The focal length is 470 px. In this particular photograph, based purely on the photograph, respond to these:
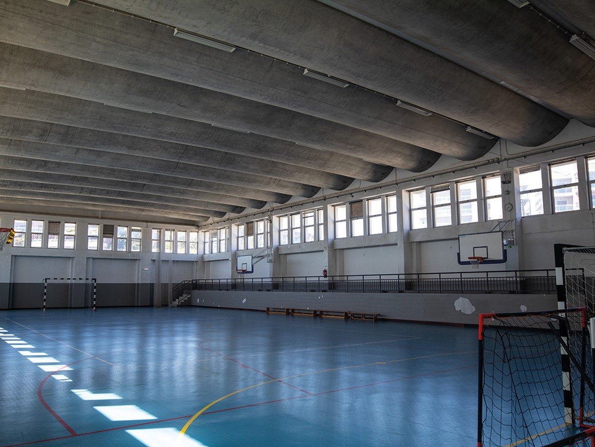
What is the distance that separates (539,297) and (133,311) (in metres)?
29.0

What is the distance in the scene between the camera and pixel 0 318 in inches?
1084

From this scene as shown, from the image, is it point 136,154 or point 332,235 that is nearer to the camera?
point 136,154

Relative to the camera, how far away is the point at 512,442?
5766 mm

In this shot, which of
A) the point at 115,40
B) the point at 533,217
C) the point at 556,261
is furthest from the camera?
the point at 533,217

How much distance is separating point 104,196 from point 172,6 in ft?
84.2

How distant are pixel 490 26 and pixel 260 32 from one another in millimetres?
5862

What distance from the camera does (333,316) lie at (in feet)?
94.0

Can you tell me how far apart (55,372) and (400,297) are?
1848 cm

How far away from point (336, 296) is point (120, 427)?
76.9 ft

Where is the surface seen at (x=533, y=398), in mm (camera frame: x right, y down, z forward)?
(4025, 2985, 7937)

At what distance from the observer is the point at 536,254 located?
2133 cm

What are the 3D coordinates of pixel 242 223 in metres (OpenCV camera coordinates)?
(-4.87, 0.00, 41.05)

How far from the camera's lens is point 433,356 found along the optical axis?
12.6 m

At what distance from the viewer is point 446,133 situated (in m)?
20.8

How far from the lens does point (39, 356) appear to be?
12.5 metres

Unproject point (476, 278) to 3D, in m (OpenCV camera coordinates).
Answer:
(8.99, 2.75, 23.32)

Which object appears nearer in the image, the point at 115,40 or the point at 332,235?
the point at 115,40

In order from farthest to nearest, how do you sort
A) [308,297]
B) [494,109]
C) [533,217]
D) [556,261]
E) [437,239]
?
1. [308,297]
2. [437,239]
3. [533,217]
4. [494,109]
5. [556,261]

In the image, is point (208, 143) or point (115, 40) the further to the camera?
point (208, 143)

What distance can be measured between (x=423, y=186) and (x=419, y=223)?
2274mm

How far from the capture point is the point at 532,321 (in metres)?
20.1

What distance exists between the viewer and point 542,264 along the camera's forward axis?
21076 mm
